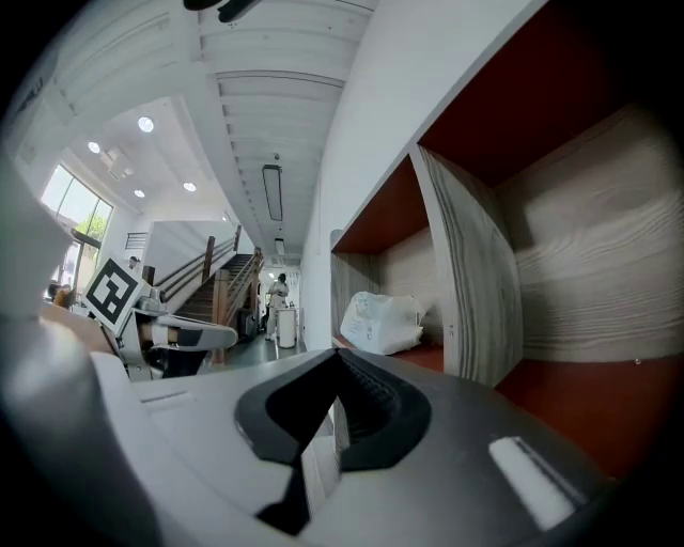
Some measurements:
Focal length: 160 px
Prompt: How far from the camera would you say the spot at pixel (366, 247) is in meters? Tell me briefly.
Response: About 0.367 m.

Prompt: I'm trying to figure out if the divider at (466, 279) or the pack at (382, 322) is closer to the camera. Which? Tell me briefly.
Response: The closer one is the divider.

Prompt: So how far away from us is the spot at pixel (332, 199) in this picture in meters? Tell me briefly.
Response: Close to 1.031 m.

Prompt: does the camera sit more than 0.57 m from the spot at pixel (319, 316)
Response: yes

